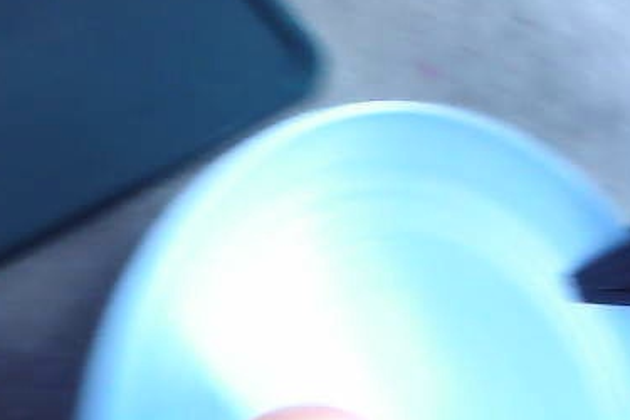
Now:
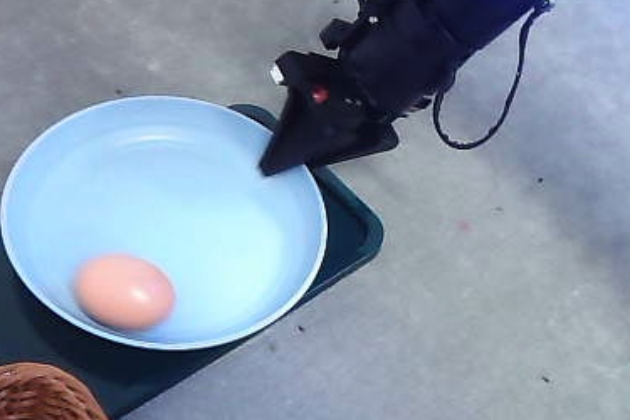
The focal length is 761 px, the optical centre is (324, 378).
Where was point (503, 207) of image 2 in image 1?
[472, 45]
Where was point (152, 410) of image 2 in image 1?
out of view
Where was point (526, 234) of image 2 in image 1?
[500, 85]
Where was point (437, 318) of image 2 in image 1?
hidden
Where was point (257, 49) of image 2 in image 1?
out of view
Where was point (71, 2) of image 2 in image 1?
out of view
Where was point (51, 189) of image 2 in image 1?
out of view
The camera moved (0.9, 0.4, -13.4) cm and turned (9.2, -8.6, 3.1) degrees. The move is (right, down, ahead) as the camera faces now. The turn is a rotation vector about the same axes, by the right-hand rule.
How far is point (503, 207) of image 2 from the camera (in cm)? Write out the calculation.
Match in image 1: (472, 45)
Lens distortion: small
Corrected for the turn = (472, 45) rotated by (-9.2, 8.6, -3.1) degrees = (568, 162)
Parallax in x = 568 - 503 = 65 px
Pixels from centre = 568 - 324 = 244 px
Depth = (focal length × move right - pixels from centre × move ahead) / parallax = (761 × 0.9 - 244 × (-13.4)) / 65 = (684.9 - (-3269.6)) / 65 = 3954.5 / 65 = 60.8 cm
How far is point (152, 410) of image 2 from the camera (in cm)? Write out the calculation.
Match in image 1: out of view, so can't triangulate
Estimated depth ≈ 45.2 cm
